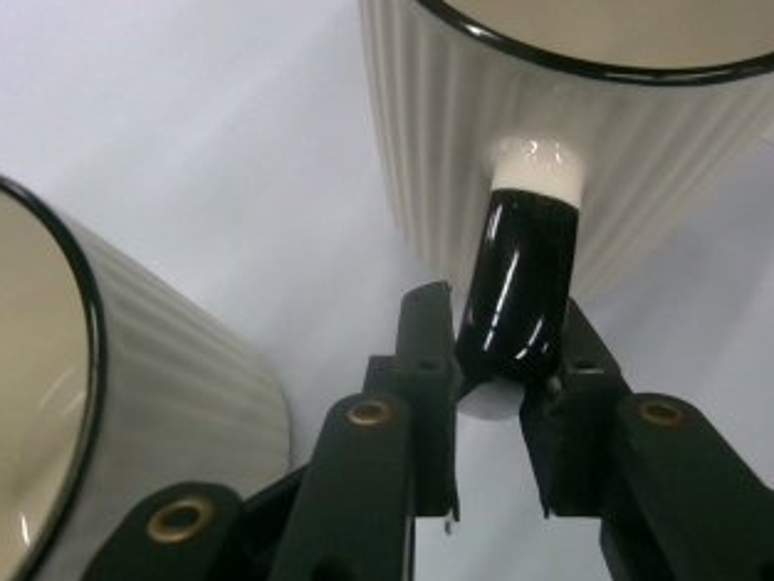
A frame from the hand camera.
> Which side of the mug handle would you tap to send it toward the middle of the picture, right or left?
right
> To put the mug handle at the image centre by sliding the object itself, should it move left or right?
left
